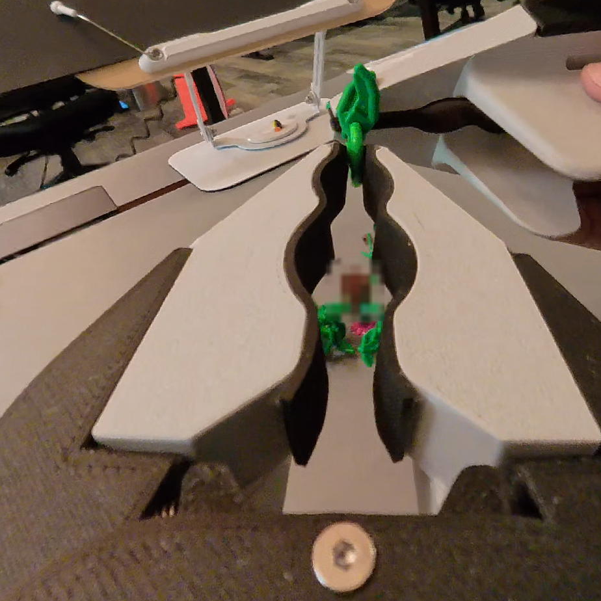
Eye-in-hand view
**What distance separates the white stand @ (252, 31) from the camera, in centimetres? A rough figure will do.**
44 centimetres or so.

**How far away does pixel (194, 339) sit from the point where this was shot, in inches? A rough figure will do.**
Its depth is about 3 inches.

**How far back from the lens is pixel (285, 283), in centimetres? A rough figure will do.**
Close to 9 centimetres.

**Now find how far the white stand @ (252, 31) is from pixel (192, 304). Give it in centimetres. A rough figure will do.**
My estimate is 43 centimetres.

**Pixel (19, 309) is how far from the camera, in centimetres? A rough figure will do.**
I'd estimate 43 centimetres.

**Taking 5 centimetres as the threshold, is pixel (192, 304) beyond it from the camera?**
yes

